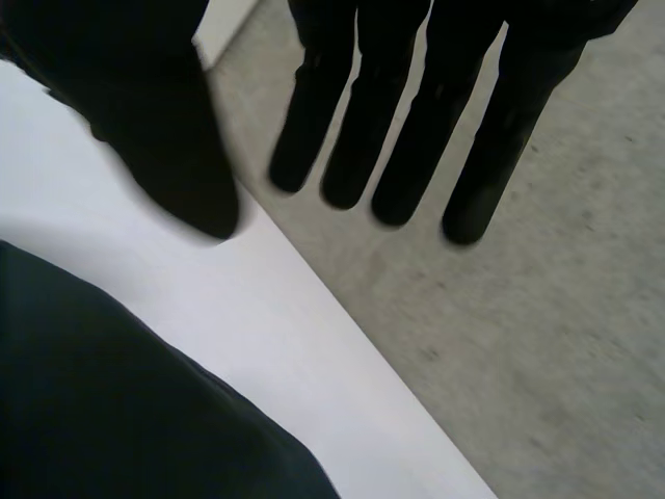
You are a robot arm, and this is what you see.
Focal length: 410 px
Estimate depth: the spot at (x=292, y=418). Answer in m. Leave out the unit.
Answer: 0.452
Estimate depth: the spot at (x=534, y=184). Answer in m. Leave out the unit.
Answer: 0.646
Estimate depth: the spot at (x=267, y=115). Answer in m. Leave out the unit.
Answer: 0.881
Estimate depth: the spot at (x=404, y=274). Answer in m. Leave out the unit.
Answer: 0.736
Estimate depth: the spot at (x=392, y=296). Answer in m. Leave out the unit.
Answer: 0.745
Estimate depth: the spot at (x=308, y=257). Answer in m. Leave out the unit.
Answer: 0.827
